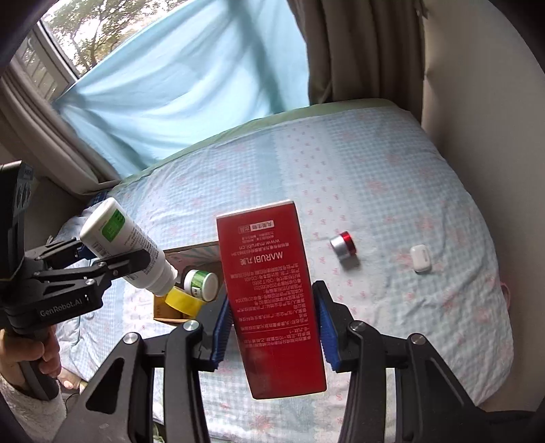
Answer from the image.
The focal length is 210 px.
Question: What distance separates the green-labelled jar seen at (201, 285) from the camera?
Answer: 17.0in

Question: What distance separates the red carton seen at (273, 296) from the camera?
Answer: 3.6in

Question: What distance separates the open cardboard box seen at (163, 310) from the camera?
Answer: 16.7in

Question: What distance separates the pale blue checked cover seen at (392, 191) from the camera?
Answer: 17.9in

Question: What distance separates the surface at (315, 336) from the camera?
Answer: 3.4in

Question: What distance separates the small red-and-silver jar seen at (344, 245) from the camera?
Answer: 15.7in

